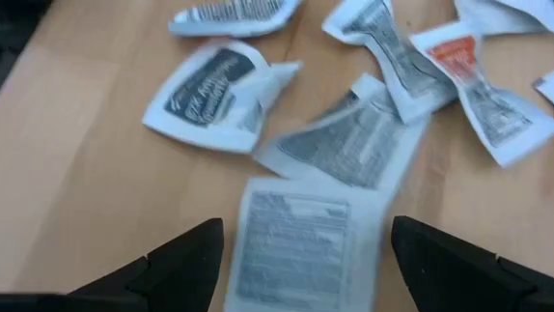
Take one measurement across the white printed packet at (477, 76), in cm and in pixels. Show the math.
Actual span ≈ 6.0 cm
Edges: (439, 27), (533, 148)
Apparent span = √((533 − 439)² + (148 − 27)²) = 153 px
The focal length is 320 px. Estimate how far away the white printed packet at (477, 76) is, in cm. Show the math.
Depth = focal length × actual span / apparent span = 320 × 6.0 / 153 = 12.5 cm
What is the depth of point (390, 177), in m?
0.12
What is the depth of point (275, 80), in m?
0.12
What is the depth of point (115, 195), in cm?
11.7
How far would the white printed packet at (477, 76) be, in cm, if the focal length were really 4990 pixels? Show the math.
Depth = focal length × actual span / apparent span = 4990 × 6.0 / 153 = 195.7 cm
